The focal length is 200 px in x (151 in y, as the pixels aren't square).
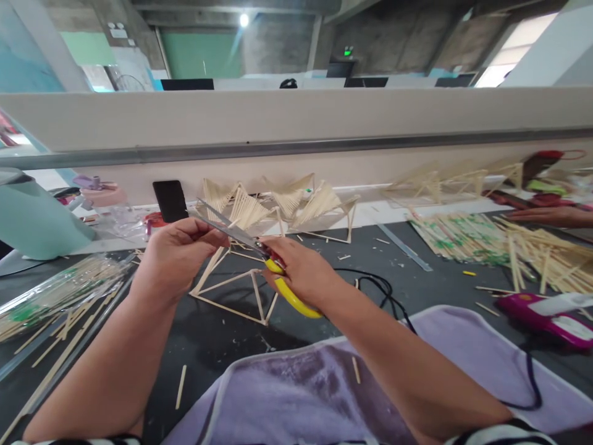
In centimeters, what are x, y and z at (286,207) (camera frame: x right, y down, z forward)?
(-3.6, -6.0, 60.8)

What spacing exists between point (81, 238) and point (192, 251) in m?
0.493

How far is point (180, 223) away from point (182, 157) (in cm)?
38.8

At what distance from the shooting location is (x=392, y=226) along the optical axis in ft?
2.177

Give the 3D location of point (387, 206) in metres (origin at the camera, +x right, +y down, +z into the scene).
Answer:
(0.296, -0.071, 0.763)

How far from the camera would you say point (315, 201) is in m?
0.555

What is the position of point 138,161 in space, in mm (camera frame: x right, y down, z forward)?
(-344, -180, 360)

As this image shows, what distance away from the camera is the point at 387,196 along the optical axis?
0.826 metres

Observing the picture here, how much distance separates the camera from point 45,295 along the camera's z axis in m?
0.258

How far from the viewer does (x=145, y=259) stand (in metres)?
0.158

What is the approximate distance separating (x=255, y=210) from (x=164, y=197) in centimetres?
28.1

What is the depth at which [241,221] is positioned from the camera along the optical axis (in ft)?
1.566

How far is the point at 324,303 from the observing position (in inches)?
8.87

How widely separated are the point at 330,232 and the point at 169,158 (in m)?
0.500

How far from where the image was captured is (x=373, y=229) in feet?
2.093

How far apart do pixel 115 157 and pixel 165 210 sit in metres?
0.216

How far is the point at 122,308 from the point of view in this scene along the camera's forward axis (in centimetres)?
14.8

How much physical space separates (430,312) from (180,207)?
64.9 cm
